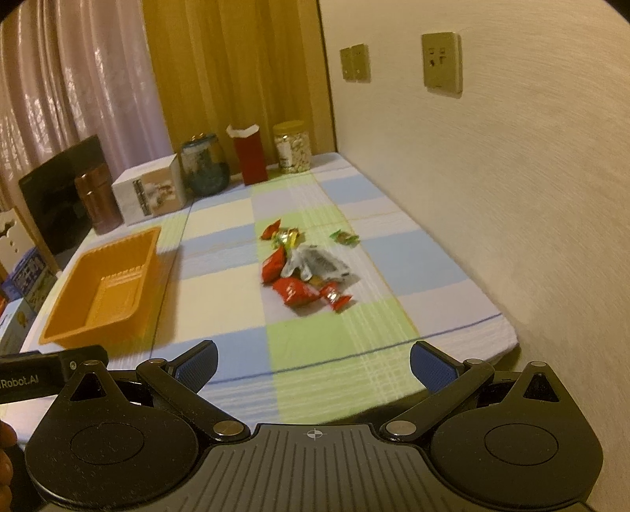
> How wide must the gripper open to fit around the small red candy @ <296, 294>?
It measures about 3.8 cm.
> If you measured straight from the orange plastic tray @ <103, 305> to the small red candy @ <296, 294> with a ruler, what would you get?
Roughly 39.4 cm.
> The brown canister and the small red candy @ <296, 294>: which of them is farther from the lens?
Farther: the brown canister
